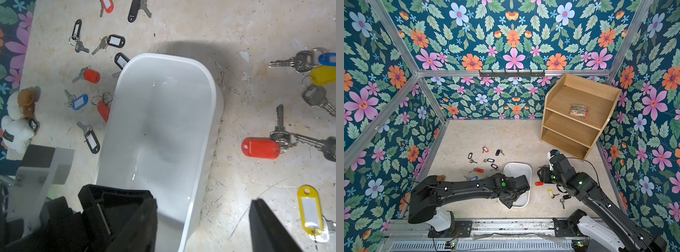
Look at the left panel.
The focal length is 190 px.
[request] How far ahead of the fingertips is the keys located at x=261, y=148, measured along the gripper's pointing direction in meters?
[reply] 0.136
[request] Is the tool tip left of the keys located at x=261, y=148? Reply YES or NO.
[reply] YES
